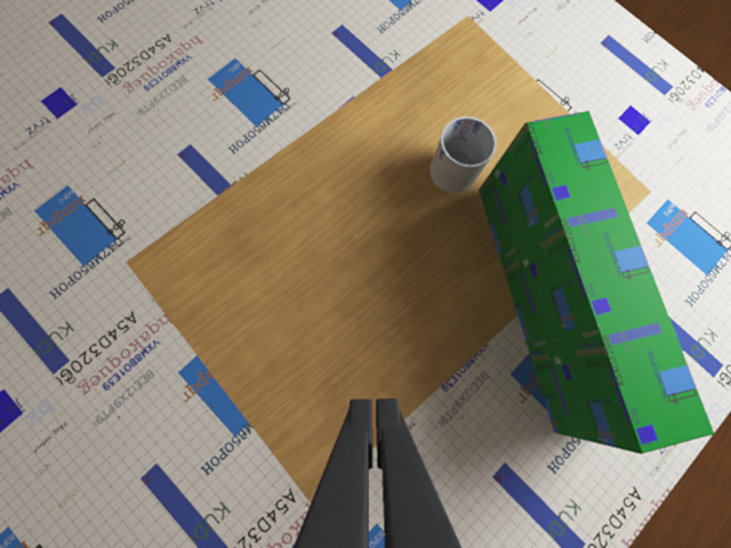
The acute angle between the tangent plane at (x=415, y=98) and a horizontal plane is 0 deg.
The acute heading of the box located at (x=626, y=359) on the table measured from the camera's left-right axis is 77 deg.
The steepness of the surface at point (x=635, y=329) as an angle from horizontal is 0 deg.
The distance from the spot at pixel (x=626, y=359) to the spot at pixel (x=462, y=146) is 241mm.
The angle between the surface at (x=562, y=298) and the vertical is 0 deg.
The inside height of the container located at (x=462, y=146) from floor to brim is 54mm.
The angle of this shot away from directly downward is 14 deg.
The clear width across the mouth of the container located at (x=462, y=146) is 44mm.
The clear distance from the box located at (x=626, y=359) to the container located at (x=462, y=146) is 6mm.
